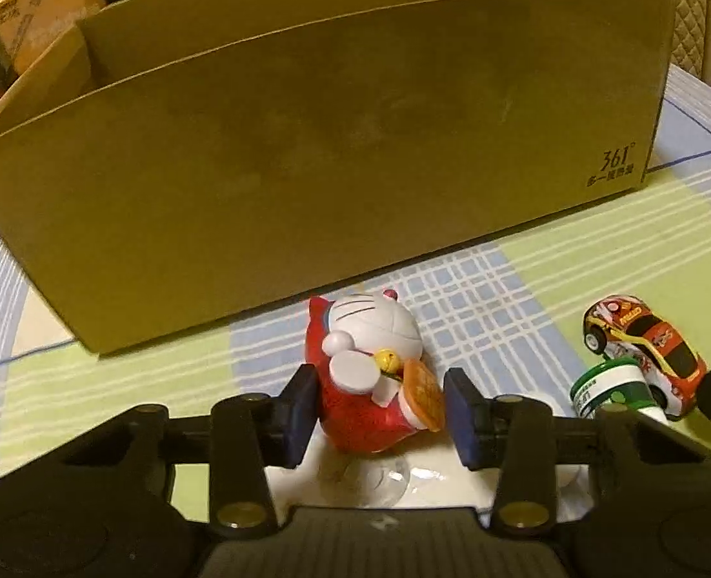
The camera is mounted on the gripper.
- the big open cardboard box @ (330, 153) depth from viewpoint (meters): 0.18
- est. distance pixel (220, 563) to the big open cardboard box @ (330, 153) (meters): 0.15
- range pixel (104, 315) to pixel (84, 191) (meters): 0.07
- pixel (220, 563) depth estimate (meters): 0.05
